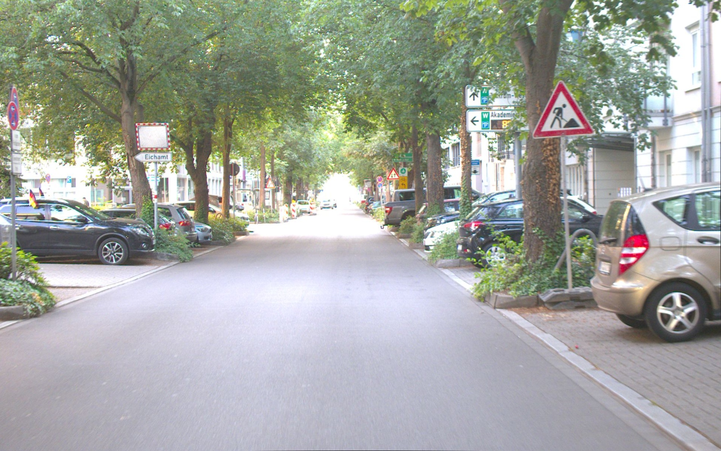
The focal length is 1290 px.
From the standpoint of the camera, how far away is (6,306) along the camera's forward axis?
17.9 m

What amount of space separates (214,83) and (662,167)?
1545 cm

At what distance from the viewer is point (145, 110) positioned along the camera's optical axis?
34.8 m

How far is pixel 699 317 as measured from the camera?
1299 cm

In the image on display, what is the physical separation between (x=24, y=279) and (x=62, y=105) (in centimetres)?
2029

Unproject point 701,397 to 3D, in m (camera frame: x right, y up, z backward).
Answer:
(2.65, -1.35, -9.92)

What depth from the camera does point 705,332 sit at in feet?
42.7

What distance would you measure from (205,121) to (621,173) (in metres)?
15.7

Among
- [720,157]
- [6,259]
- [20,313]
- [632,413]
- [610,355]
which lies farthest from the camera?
[720,157]

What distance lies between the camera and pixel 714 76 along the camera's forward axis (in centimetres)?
3102

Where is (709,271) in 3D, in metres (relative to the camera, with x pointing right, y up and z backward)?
(3.54, -0.51, -12.98)

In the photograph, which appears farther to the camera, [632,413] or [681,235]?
[681,235]

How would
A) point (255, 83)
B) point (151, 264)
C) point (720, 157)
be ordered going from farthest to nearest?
1. point (255, 83)
2. point (151, 264)
3. point (720, 157)

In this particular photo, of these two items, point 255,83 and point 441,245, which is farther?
point 255,83

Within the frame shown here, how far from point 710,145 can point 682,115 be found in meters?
2.45

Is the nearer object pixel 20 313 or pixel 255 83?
pixel 20 313

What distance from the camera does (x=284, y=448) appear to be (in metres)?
8.03

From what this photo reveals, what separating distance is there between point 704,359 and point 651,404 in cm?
228

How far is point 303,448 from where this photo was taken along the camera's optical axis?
803cm

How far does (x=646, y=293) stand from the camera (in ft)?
42.5

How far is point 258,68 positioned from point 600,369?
107ft

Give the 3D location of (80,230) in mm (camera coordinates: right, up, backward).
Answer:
(-6958, -250, -32220)

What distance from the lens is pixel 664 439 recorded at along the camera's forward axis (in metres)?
8.46
